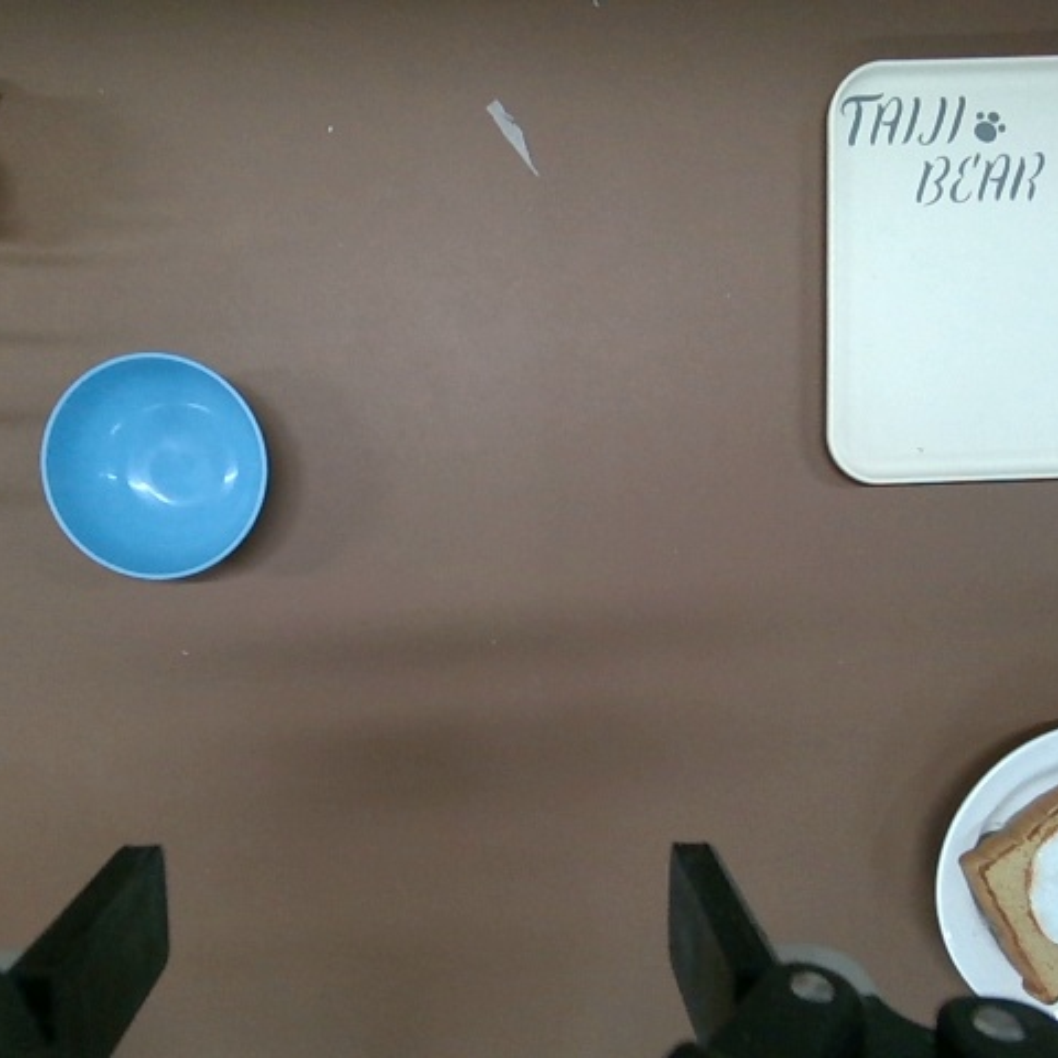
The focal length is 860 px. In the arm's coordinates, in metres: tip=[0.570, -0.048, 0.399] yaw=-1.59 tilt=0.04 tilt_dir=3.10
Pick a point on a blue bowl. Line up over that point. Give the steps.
Blue bowl: pixel (150, 446)
Going straight down, the gripper lands at: (459, 556)
Gap right in the picture ≈ -0.194 m
Gap up in the picture ≈ 0.077 m
Picture right, in the arm's axes = (cos(yaw), sin(yaw)) = (cos(-1.59), sin(-1.59)) = (-0.019, -1.000)
Picture up, in the arm's axes = (-sin(yaw), cos(yaw)) = (1.000, -0.019)
Move = gap right * picture right + gap up * picture up = -0.194 * (-0.019, -1.000) + 0.077 * (1.000, -0.019) = (0.081, 0.193) m
Goal = tip + move = (0.570, -0.048) + (0.081, 0.193) = (0.651, 0.145) m
Distance to move = sqrt(0.081^2 + 0.193^2) = 0.209 m
Lined up to begin with (within 0.02 m)? 0.209 >= 0.02, so no
